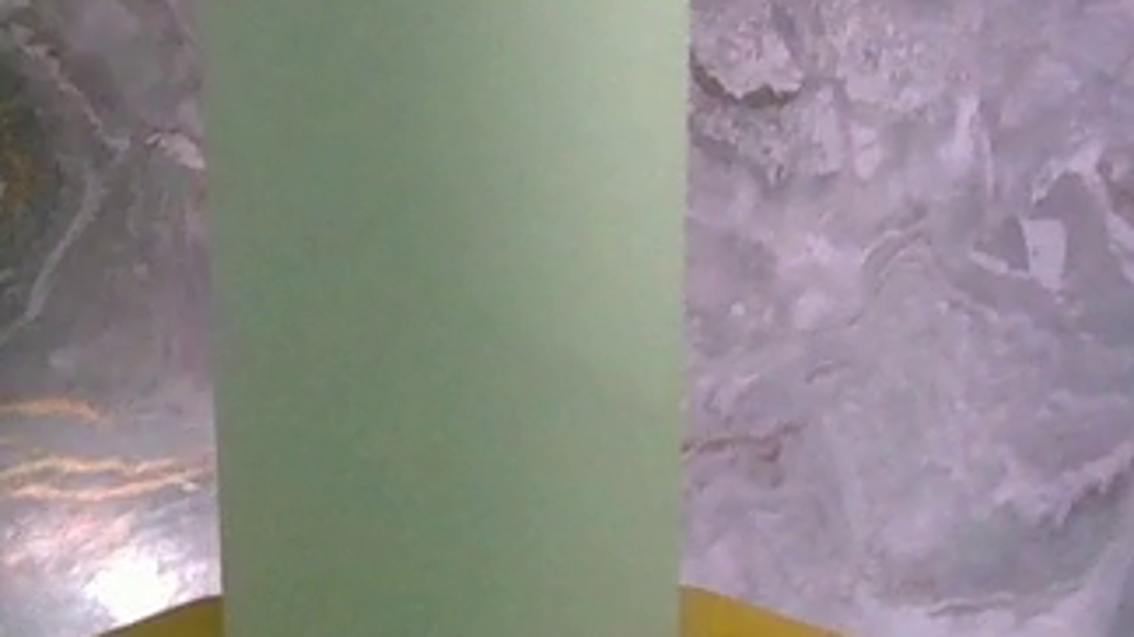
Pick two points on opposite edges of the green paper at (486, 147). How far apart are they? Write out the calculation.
Physical size ≈ 2.2 cm
Endpoints: (211, 147), (684, 147)
Apparent size = 684 − 211 = 473 px
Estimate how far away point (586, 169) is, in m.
0.06
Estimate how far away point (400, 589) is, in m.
0.06
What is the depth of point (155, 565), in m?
0.19
